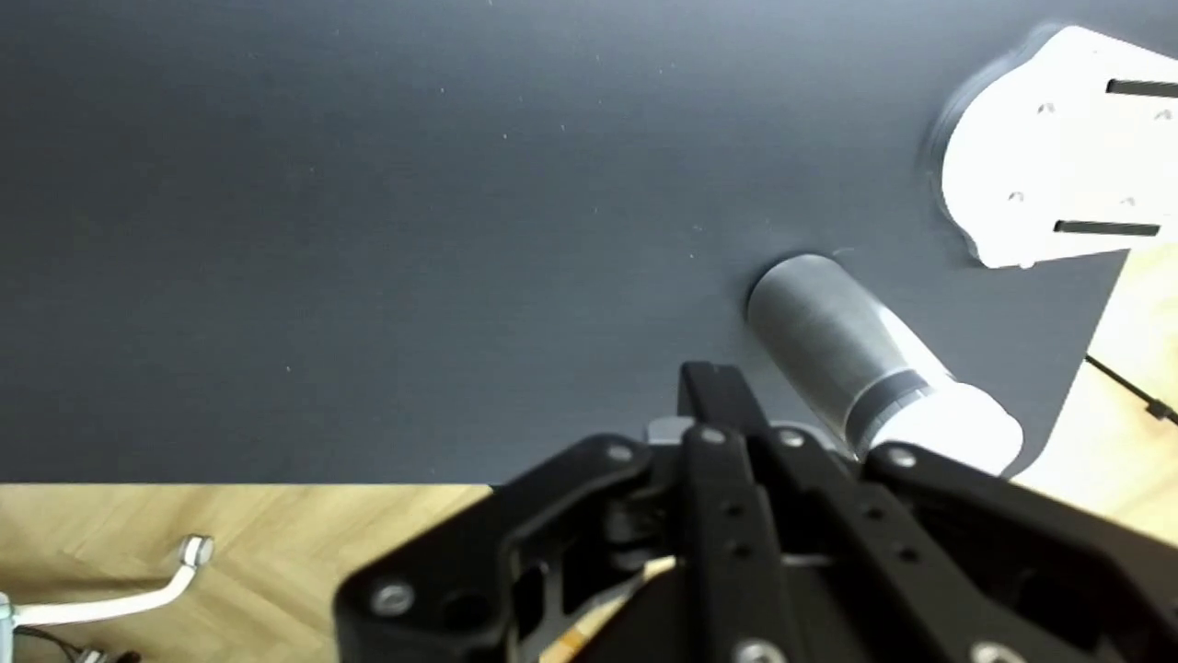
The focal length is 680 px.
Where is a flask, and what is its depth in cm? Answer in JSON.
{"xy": [819, 323], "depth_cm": 48.8}
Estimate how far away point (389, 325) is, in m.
0.576
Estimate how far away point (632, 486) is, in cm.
11.8
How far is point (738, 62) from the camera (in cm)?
50.7
